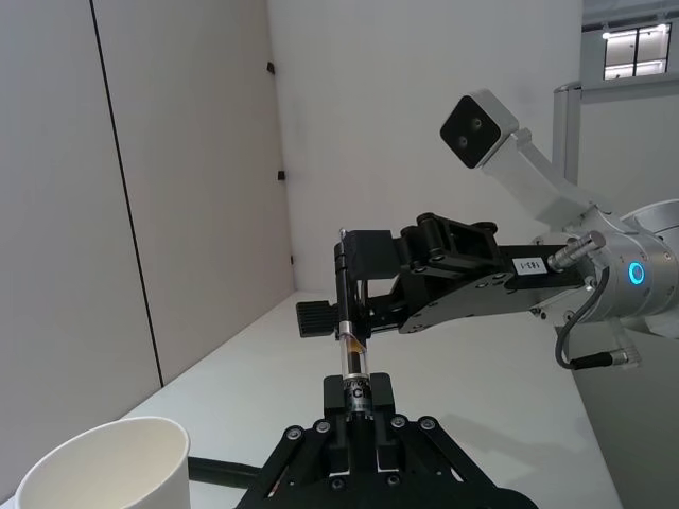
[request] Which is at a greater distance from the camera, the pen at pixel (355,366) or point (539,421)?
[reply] point (539,421)
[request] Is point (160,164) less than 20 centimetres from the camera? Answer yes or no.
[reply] No
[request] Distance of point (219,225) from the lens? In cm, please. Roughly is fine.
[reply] Somewhere near 66 centimetres.
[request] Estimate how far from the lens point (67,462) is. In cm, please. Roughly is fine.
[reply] That's 25 centimetres.
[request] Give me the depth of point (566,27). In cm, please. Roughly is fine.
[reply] About 67 centimetres from the camera.
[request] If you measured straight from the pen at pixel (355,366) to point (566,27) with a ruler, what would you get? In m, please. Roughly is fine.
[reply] Just about 0.73 metres.
